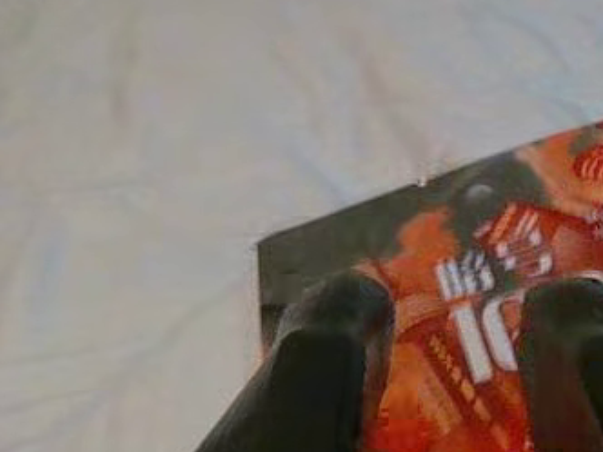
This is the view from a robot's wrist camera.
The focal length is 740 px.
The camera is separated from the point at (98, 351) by 24.6 centimeters.
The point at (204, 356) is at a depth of 23.1 centimeters.
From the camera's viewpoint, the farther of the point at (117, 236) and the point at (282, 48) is the point at (282, 48).
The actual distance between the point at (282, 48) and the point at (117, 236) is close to 15.8 centimeters.
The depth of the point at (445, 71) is 33.5 centimeters.
